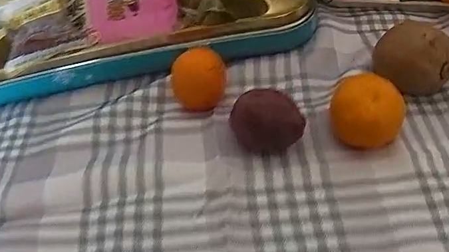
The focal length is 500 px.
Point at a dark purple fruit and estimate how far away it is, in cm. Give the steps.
Pixel: (266, 120)
Endpoints: (250, 89), (283, 154)
Size in pixels = sqrt((283 - 250)^2 + (154 - 89)^2) = 73 px
Actual size ≈ 4.1 cm
Depth = focal length * actual size / size in pixels = 500 * 4.1 / 73 = 28.1 cm
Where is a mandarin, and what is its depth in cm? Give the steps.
Pixel: (367, 109)
Endpoints: (359, 150), (374, 72)
Size in pixels = sqrt((374 - 359)^2 + (150 - 72)^2) = 79 px
Actual size ≈ 4.7 cm
Depth = focal length * actual size / size in pixels = 500 * 4.7 / 79 = 29.7 cm
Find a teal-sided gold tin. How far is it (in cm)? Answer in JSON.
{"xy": [133, 62], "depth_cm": 32.1}
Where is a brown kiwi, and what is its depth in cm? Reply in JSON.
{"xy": [417, 57], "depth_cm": 30.0}
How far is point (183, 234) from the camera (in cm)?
25.4
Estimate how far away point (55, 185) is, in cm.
27.0
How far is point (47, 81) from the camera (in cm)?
31.1
